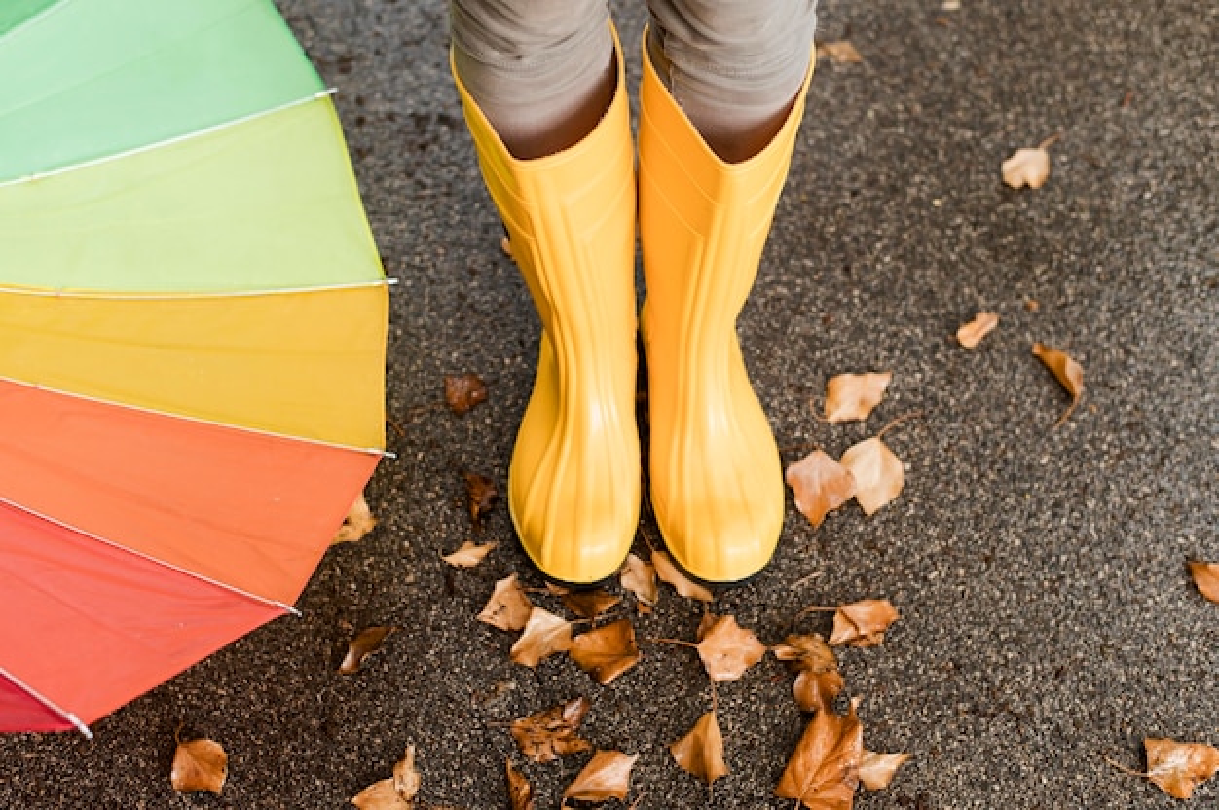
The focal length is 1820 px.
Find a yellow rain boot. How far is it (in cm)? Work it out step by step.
Position in the image: (575, 343)
Endpoints: (583, 581), (618, 47)
Size in pixels = sqrt((618 - 583)**2 + (581 - 47)**2) = 535 px
Real size ~ 39.7 cm
Depth = focal length * real size / size in pixels = 1820 * 39.7 / 535 = 135.1 cm
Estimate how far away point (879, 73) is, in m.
1.770
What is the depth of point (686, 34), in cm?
118.0
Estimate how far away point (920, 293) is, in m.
1.603
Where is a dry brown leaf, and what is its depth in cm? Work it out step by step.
Position in the image: (552, 731)
Endpoints: (518, 746), (591, 707)
Size in pixels = sqrt((591 - 518)**2 + (746 - 707)**2) = 83 px
Real size ~ 6.1 cm
Depth = focal length * real size / size in pixels = 1820 * 6.1 / 83 = 133.8 cm
